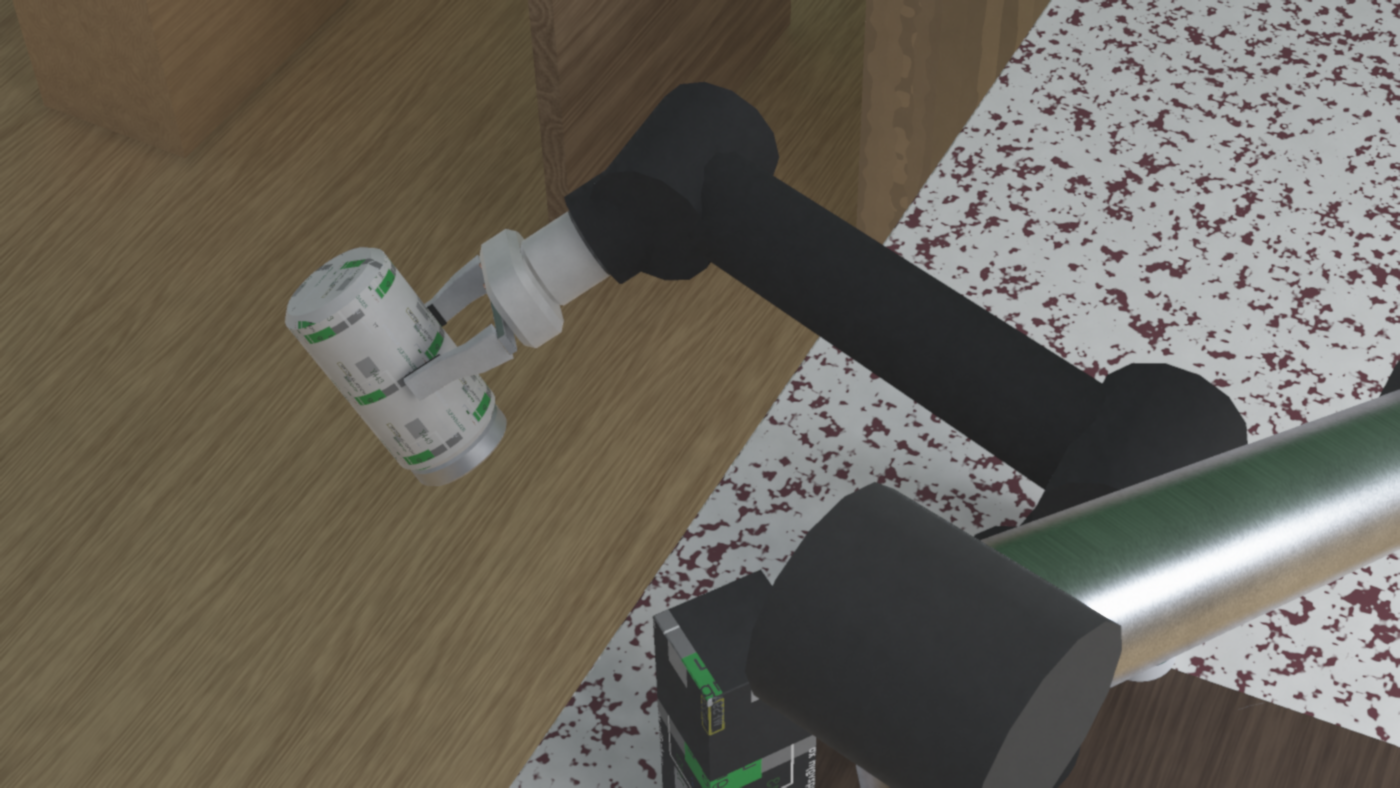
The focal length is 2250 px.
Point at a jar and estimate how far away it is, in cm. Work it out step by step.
Position in the image: (376, 356)
Endpoints: (319, 269), (477, 466)
Span in pixels = √((477 - 319)² + (466 - 269)²) = 253 px
Actual span ≈ 16.2 cm
Distance = focal length × actual span / span in pixels = 2250 × 16.2 / 253 = 144.1 cm
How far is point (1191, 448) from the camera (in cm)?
117.4
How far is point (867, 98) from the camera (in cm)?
254.2
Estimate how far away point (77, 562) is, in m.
2.409
